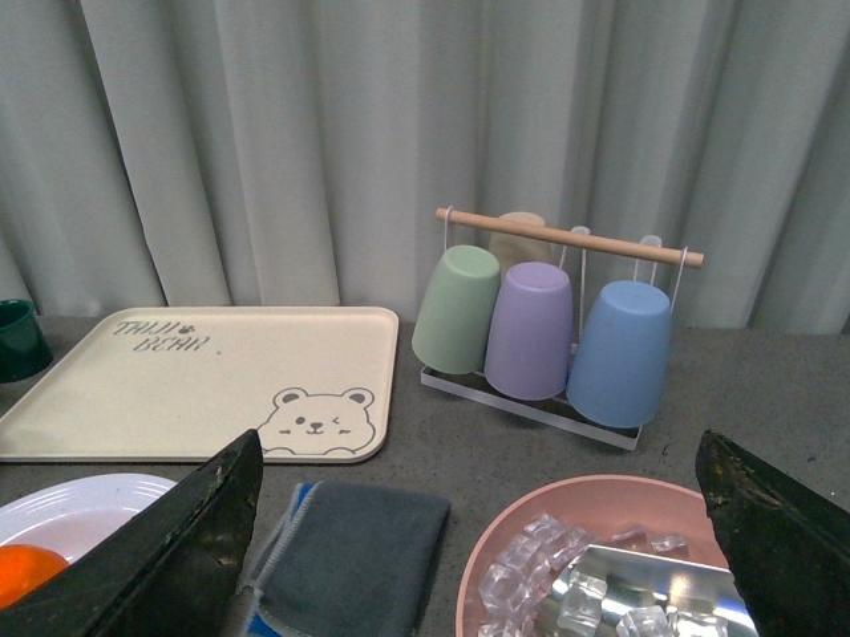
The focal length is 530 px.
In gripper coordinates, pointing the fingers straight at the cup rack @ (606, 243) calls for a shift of 15 cm to the right and 10 cm down.
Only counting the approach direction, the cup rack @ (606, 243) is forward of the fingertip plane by 37 cm.
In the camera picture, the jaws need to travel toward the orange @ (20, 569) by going down.
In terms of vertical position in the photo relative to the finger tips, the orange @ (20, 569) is further down.
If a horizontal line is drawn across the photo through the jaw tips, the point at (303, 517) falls below it.
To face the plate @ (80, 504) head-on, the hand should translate 28 cm to the left and 26 cm down.
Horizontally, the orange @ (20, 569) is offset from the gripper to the left.
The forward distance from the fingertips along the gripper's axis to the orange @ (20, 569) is 13 cm.
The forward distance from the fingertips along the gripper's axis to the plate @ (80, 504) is 21 cm.
